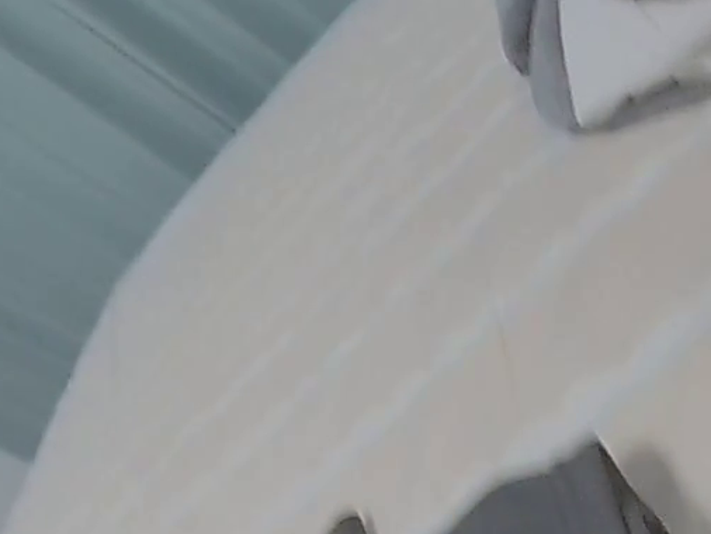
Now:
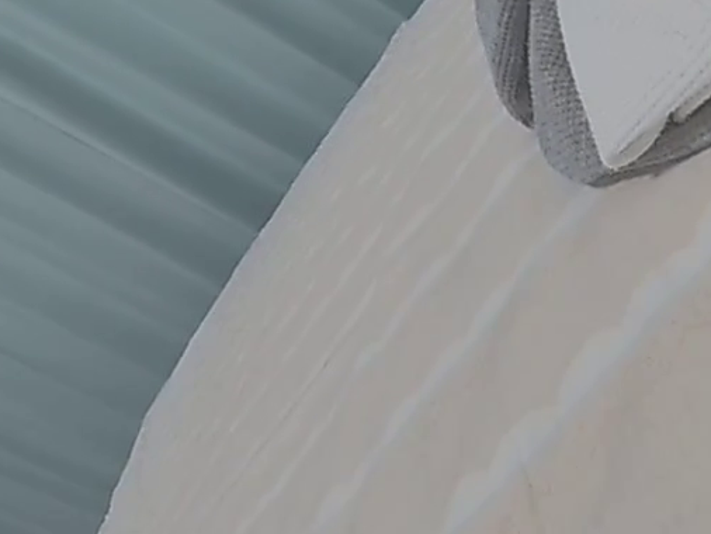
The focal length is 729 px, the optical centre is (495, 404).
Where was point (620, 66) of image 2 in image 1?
[599, 60]
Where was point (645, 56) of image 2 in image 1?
[616, 55]
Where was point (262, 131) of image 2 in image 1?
[250, 25]
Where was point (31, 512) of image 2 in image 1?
out of view
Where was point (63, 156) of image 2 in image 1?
[54, 30]
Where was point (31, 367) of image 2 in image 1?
out of view
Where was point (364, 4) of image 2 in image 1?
out of view
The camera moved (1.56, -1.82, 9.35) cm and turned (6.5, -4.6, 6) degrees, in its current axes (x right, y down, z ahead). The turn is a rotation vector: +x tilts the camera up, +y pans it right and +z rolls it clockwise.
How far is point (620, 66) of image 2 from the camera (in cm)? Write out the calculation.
In image 1: (599, 60)
Lens distortion: too large to triangulate
Depth by eye ~ 18.9 cm
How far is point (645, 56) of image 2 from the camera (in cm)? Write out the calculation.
In image 1: (616, 55)
Lens distortion: too large to triangulate
Depth by eye ~ 18.0 cm
